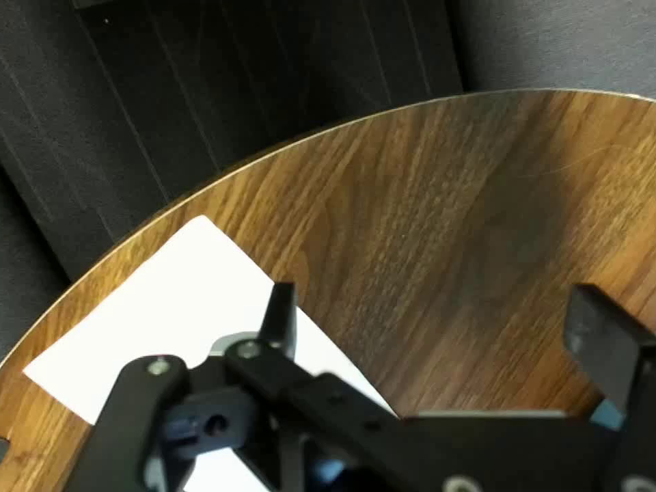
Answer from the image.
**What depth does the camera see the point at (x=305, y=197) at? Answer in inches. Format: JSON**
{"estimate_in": 10.2}

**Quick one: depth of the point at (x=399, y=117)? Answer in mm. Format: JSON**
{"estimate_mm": 258}

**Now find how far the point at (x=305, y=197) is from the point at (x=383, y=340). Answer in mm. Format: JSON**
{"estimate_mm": 98}

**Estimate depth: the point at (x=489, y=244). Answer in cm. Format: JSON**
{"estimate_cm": 28.8}

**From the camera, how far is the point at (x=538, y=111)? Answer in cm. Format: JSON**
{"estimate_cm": 27.1}

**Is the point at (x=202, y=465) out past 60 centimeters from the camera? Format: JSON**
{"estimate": false}

